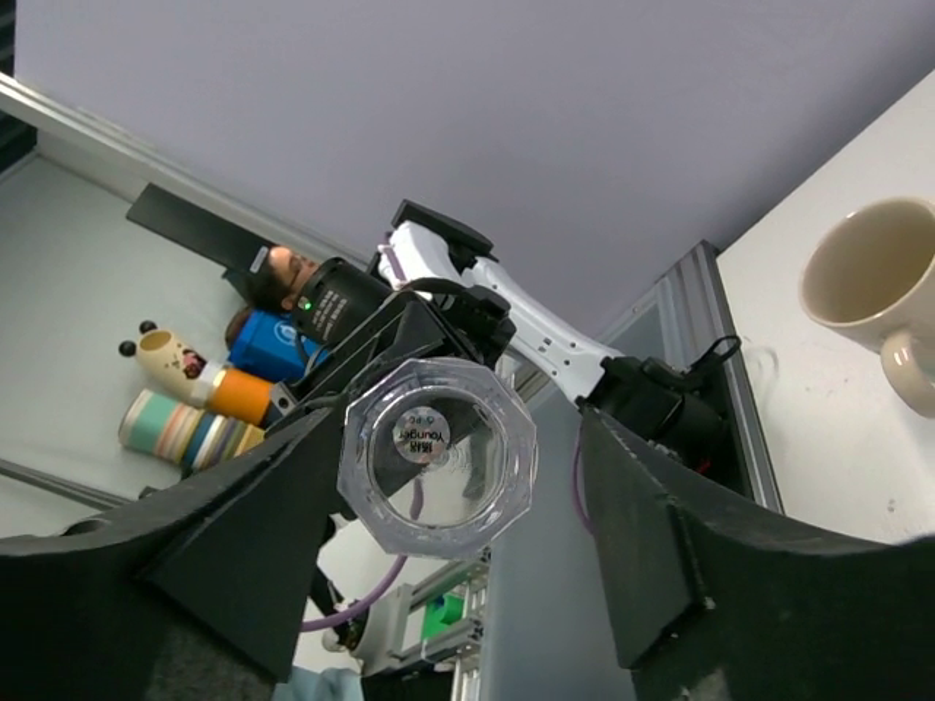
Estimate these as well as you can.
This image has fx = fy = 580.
Is the pale mug at x=868, y=278 sitting left or right of the fingertips? Tell me briefly.
Right, that's it.
